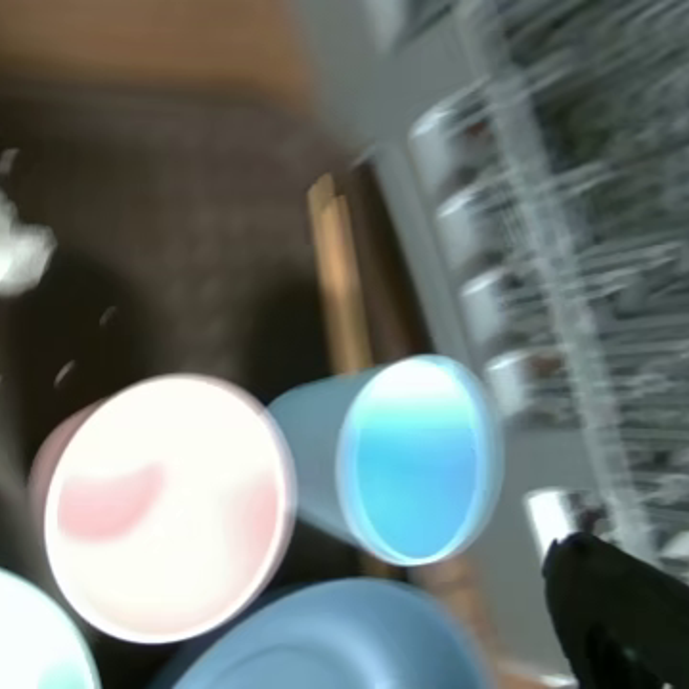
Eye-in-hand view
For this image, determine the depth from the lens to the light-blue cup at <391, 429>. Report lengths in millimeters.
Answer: 273
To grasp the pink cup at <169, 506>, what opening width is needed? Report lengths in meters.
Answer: 0.077
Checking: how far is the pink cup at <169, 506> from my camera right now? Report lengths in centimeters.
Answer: 22.5
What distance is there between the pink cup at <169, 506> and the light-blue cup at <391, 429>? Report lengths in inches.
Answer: 4.1
